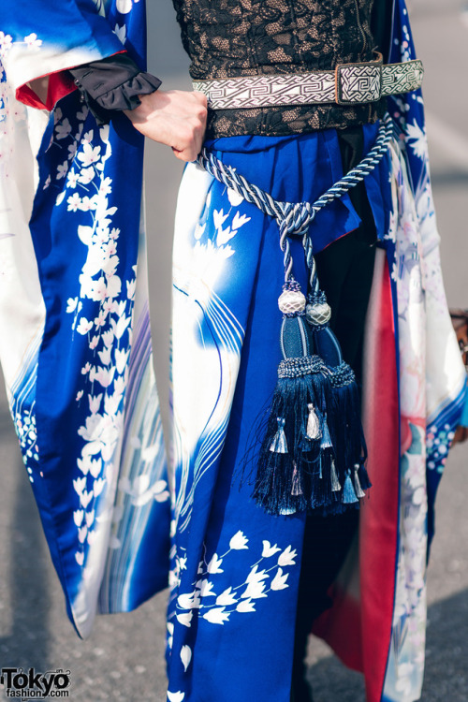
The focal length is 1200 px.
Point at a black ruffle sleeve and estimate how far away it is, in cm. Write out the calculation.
Position in the image: (112, 84)
Opposite edges: (78, 86), (160, 82)
Apparent size = √((160 - 78)² + (86 - 82)²) = 82 px
Real size ≈ 10.0 cm
Depth = focal length × real size / apparent size = 1200 × 10.0 / 82 = 146.3 cm
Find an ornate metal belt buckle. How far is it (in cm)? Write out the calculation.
Position in the image: (358, 82)
Opposite edges: (335, 89), (381, 76)
Apparent size = √((381 - 335)² + (89 - 76)²) = 48 px
Real size ≈ 6.0 cm
Depth = focal length × real size / apparent size = 1200 × 6.0 / 48 = 150.0 cm
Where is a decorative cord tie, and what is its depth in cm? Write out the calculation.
Position in the image: (308, 367)
Opposite edges: (302, 204), (314, 507)
Apparent size = √((314 - 302)² + (507 - 204)²) = 303 px
Real size ≈ 38.3 cm
Depth = focal length × real size / apparent size = 1200 × 38.3 / 303 = 151.7 cm
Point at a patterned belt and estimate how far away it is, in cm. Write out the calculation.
Position in the image: (314, 86)
Opposite edges: (195, 88), (421, 77)
Apparent size = √((421 - 195)² + (88 - 77)²) = 226 px
Real size ≈ 28.3 cm
Depth = focal length × real size / apparent size = 1200 × 28.3 / 226 = 150.3 cm
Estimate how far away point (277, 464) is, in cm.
151.4
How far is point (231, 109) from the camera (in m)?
1.506
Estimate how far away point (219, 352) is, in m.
1.544
